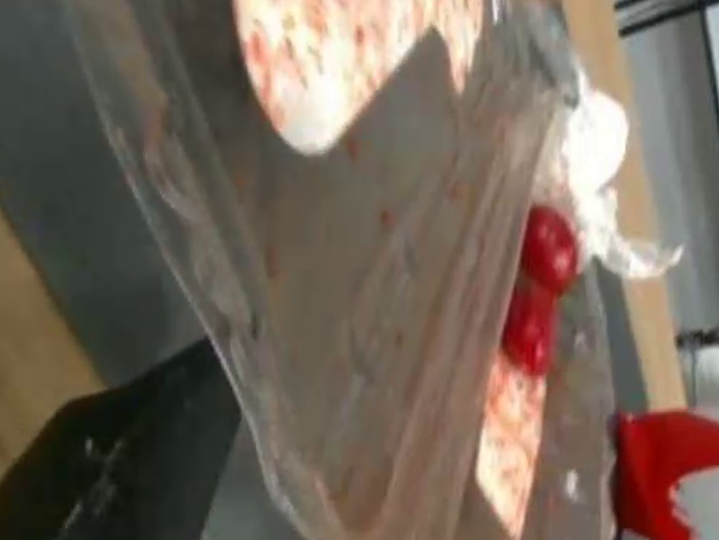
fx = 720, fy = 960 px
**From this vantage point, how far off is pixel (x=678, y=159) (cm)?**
Its depth is about 304.0 cm.

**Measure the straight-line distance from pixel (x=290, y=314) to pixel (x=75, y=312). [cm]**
It comes to 4.7 cm.

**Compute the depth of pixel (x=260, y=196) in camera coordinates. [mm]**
Around 154 mm.

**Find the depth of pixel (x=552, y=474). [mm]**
Pixel (x=552, y=474) sits about 245 mm away.

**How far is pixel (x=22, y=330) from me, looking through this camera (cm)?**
Somewhere near 11.2 cm.

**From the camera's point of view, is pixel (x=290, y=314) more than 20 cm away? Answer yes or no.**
No

